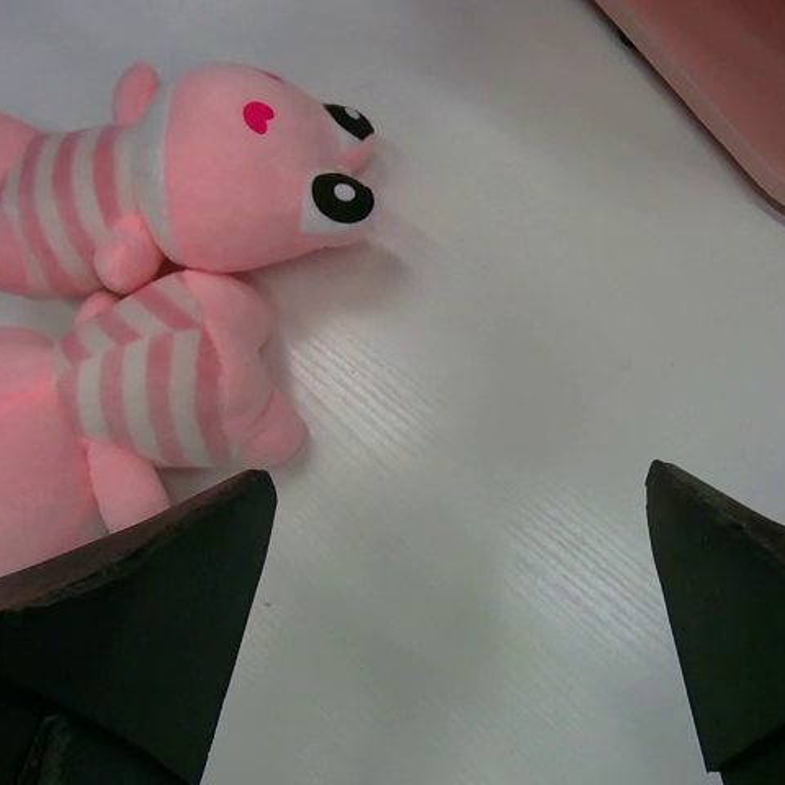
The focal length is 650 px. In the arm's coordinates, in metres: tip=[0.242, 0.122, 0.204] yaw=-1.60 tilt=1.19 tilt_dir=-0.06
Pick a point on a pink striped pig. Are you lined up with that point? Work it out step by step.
Pink striped pig: pixel (221, 167)
Where the gripper would land if lowered vertically: (452, 550)
Gap right in the picture ≈ -0.100 m
Gap up in the picture ≈ 0.153 m
Picture right, in the arm's axes = (cos(yaw), sin(yaw)) = (cos(-1.60), sin(-1.60)) = (-0.029, -1.000)
Picture up, in the arm's axes = (-sin(yaw), cos(yaw)) = (1.000, -0.029)
Move = gap right × picture right + gap up × picture up = -0.100 × (-0.029, -1.000) + 0.153 × (1.000, -0.029) = (0.156, 0.096) m
Target = tip + move = (0.242, 0.122) + (0.156, 0.096) = (0.398, 0.218) m
Distance to move = √(0.156² + 0.096²) = 0.183 m
Lined up (within 0.02 m)? 0.183 ≥ 0.02, so no
